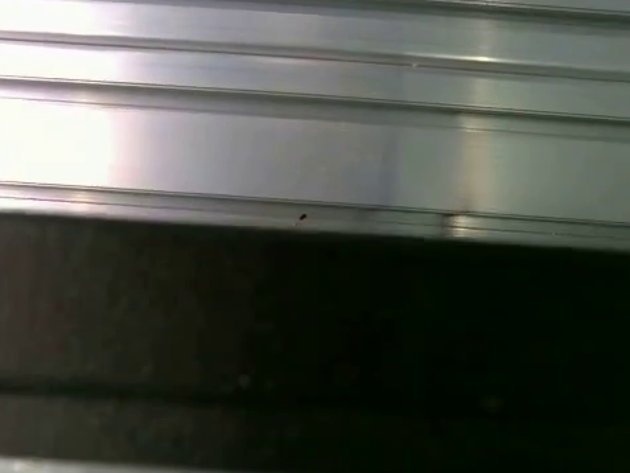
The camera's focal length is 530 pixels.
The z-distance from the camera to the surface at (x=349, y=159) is 20.1cm.
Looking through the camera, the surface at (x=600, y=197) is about 20.6cm away.
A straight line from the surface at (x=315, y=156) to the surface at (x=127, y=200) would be 7.3cm long.
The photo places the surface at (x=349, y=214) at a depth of 19.9cm.
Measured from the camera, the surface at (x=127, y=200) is 19.2cm away.
